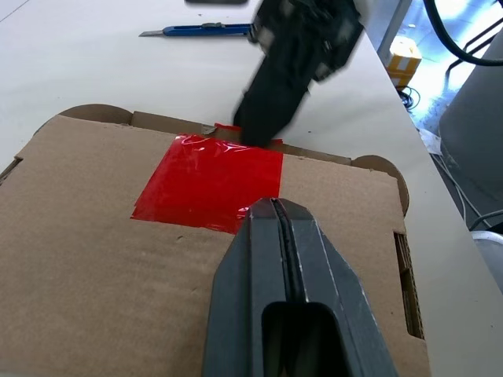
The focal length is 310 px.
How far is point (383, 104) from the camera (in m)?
0.295
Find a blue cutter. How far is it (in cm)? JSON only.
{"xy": [214, 27], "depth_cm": 32.7}
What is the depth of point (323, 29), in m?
0.161
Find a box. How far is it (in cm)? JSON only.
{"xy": [107, 288], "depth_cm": 8.4}
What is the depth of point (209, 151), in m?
0.127
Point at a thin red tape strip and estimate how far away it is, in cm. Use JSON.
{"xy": [205, 184], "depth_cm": 11.4}
